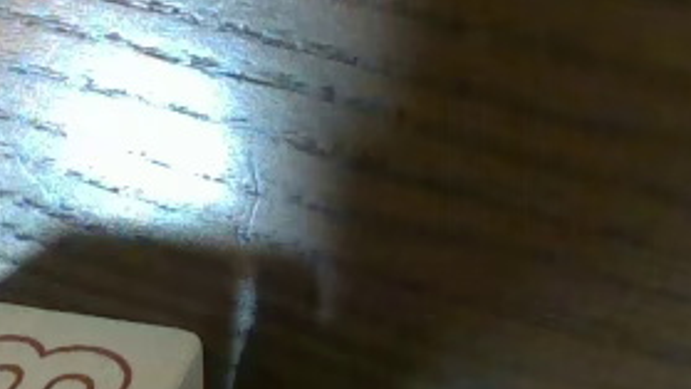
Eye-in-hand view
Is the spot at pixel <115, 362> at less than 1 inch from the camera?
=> no
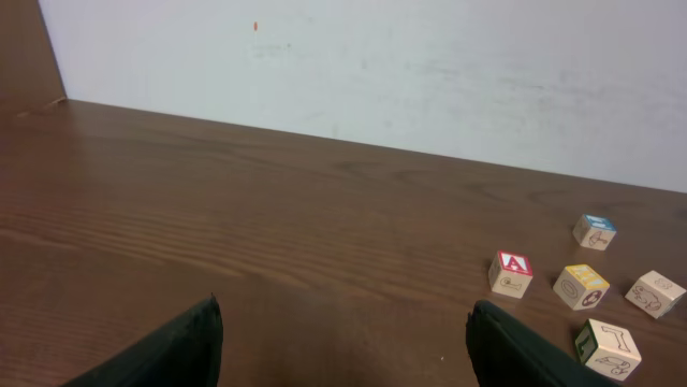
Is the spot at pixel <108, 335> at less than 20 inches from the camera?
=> yes
